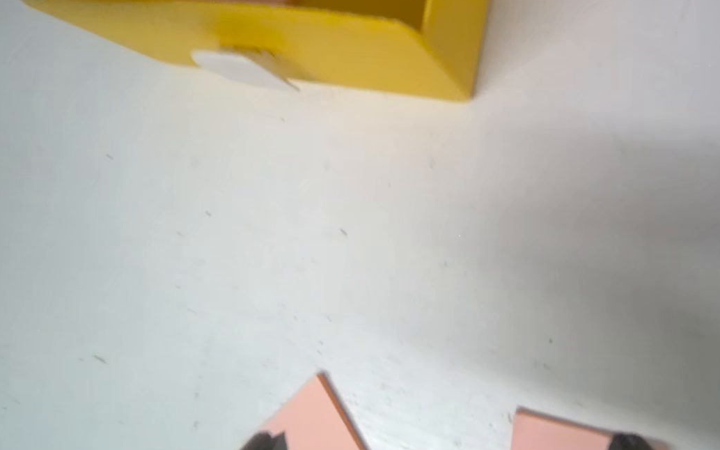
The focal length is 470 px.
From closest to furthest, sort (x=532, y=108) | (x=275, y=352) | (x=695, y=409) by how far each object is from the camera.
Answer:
(x=695, y=409), (x=532, y=108), (x=275, y=352)

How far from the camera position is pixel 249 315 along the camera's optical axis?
0.23 m

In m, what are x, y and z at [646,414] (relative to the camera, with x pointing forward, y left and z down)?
(0.148, -0.097, 0.059)

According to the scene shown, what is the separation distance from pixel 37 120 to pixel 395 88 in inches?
9.17

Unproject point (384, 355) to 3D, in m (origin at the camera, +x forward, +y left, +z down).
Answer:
(0.194, -0.012, 0.049)

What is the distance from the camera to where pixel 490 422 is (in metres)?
0.17

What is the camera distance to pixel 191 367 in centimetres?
23.9

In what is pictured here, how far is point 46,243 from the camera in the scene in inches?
11.55

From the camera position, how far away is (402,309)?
0.19 m

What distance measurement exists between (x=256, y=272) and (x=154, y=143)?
9.1cm

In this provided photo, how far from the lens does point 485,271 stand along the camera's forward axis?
177mm

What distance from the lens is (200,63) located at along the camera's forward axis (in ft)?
0.76

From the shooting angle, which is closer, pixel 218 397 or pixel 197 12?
pixel 197 12

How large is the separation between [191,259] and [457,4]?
16.7 centimetres

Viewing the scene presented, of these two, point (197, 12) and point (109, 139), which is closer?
point (197, 12)

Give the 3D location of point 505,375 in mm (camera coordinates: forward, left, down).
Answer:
(171, -55, 52)

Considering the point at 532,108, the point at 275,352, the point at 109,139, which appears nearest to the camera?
the point at 532,108

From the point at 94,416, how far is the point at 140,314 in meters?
0.05

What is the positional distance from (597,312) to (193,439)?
186 millimetres

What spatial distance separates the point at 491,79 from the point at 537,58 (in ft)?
0.06

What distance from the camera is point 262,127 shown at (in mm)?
231

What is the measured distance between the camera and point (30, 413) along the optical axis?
0.938 feet

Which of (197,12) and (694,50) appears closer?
(694,50)
